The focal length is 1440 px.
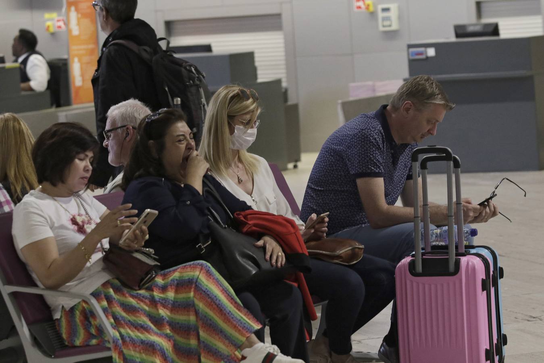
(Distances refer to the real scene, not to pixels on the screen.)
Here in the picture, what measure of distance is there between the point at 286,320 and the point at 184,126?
80cm

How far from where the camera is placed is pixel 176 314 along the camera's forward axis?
4677 mm

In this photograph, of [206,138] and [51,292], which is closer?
[51,292]

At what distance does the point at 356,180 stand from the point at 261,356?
151 cm

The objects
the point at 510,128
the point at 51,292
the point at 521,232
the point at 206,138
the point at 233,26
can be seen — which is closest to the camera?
the point at 51,292

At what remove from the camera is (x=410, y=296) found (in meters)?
5.19

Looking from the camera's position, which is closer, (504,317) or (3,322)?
(3,322)

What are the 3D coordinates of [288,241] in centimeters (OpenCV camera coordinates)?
(6, 22, 528)

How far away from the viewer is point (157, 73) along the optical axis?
7.12m

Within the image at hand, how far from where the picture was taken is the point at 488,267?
16.8 ft

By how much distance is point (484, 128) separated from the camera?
1593 cm

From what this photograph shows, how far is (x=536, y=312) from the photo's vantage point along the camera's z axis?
7.09 m

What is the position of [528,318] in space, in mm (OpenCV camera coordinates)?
(1228, 658, 6916)

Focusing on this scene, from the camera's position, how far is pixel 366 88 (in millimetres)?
18940

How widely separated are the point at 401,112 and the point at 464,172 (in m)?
10.5

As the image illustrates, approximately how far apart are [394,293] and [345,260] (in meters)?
0.35

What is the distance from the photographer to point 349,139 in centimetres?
593

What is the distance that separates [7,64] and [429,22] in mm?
6901

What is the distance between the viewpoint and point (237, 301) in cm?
466

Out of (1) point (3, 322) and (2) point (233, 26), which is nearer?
(1) point (3, 322)

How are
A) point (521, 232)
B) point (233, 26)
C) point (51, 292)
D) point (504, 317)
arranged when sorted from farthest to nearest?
1. point (233, 26)
2. point (521, 232)
3. point (504, 317)
4. point (51, 292)

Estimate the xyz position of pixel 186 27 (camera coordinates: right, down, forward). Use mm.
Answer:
(-1392, -2523, 23600)

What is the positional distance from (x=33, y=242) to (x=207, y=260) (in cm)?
68
